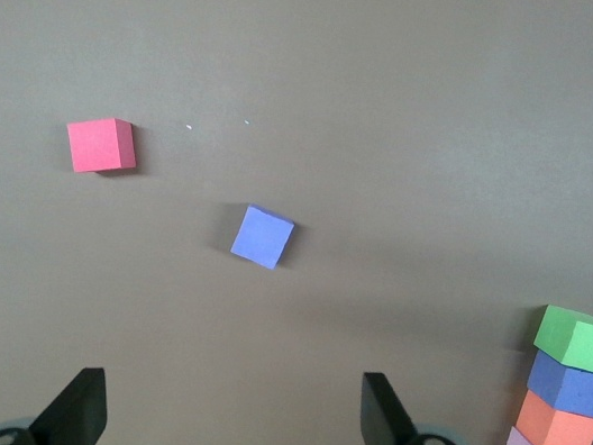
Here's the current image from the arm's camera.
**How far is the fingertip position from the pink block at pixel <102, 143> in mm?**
433 mm

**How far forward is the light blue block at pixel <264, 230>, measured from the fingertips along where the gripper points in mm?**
371 mm

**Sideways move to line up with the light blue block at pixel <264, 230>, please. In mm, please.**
right: 13 mm

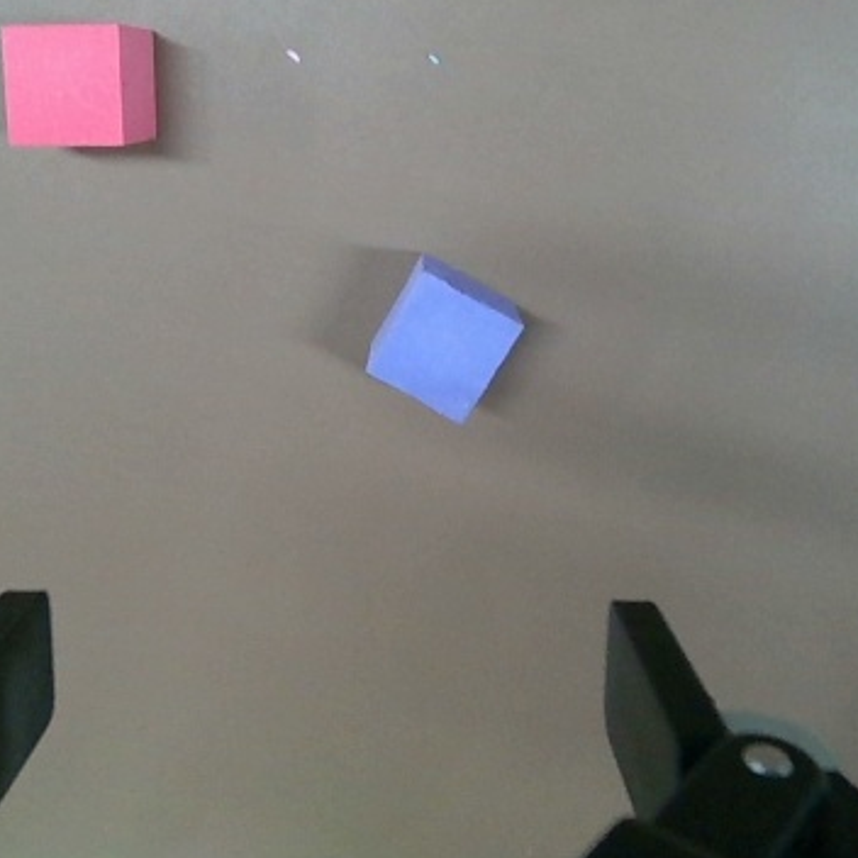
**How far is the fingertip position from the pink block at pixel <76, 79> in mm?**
371 mm

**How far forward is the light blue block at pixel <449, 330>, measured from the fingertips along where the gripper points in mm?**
320 mm

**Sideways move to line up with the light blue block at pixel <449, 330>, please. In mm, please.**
right: 40 mm

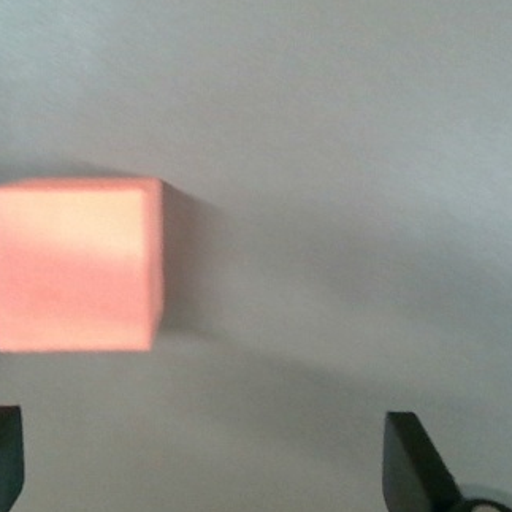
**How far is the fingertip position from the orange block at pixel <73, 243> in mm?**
92 mm

